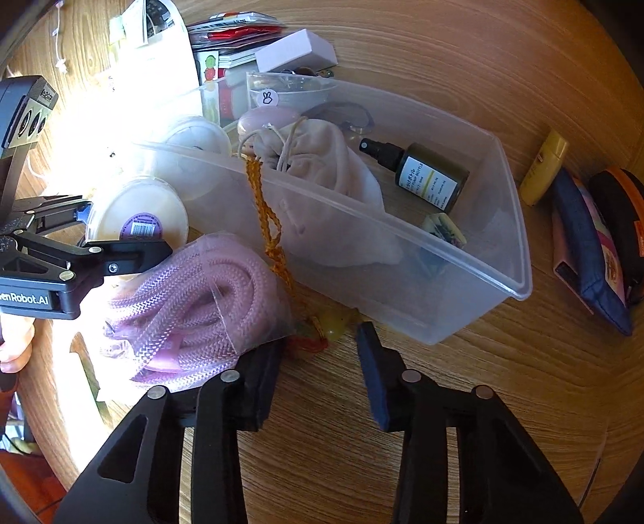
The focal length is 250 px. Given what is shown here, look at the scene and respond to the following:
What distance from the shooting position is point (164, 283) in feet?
0.356

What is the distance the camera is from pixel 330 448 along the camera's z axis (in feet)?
0.313

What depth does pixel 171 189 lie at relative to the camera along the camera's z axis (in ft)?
0.399

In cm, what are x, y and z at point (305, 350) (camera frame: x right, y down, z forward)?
(-0.7, 4.0, 11.9)

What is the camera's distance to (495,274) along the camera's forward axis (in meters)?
0.066

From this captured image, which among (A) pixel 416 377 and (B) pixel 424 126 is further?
(B) pixel 424 126

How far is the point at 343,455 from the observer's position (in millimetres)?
94

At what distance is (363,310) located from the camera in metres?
0.133

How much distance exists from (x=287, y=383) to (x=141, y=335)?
7.6 cm

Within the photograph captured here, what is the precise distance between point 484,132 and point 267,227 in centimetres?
18.4

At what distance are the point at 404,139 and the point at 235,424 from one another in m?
0.225

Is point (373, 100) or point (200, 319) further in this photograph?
point (373, 100)

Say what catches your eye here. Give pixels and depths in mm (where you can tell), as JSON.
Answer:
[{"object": "bagged pink rope", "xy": [193, 306]}, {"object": "blue pouch", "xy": [588, 250]}, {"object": "cloth pouch", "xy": [322, 169], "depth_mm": 114}, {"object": "dark spray bottle", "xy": [427, 175], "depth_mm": 161}, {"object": "bin wall", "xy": [463, 278], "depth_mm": 74}, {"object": "yellow tube", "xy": [543, 167]}]

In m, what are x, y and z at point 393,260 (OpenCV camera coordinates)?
(0.027, -0.003, 0.087)

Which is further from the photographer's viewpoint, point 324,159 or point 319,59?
point 319,59

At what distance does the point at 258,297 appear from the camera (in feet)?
0.348

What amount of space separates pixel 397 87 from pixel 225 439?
34.5cm

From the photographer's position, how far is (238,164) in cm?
8.9
